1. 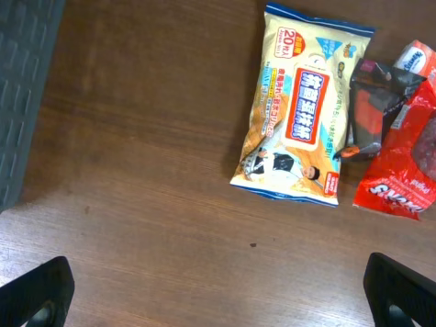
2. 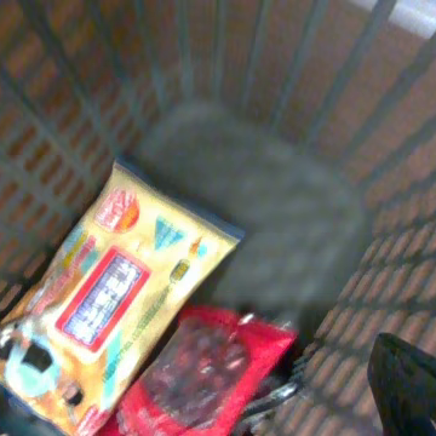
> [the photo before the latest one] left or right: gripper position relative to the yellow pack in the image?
Left.
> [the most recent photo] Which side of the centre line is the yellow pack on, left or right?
Left.
